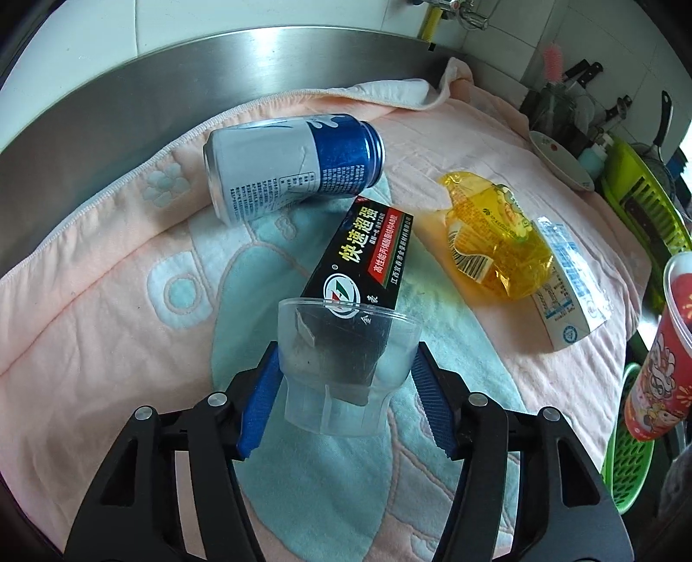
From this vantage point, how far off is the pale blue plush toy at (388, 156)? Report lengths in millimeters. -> The camera can't see the pale blue plush toy from here.
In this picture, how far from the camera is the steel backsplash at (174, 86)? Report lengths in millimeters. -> Roughly 142 millimeters from the viewpoint.
